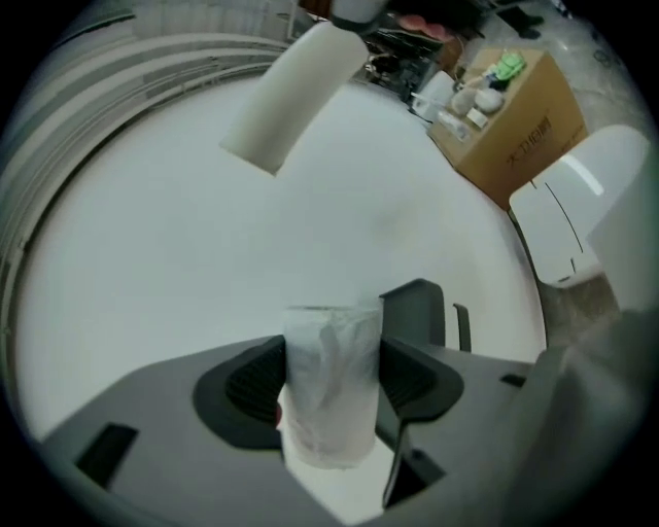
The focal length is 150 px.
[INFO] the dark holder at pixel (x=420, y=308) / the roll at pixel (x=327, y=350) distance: 114 millimeters
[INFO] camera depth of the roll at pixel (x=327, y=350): 72 millimeters
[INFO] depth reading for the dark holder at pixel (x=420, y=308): 140 millimeters
